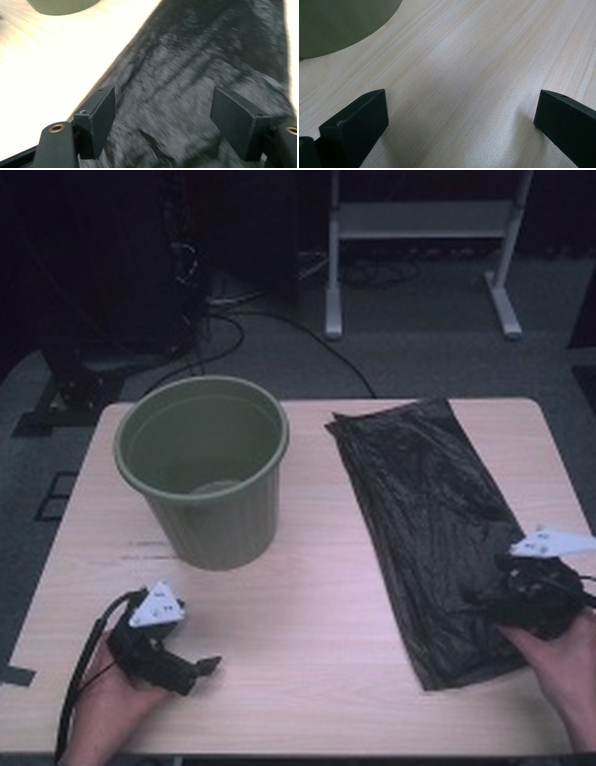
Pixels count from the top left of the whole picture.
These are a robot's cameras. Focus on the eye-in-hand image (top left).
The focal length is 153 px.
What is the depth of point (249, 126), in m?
0.067
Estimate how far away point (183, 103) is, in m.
0.183
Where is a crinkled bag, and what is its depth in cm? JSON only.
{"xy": [196, 63], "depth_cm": 21.5}
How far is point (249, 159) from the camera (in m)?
0.070
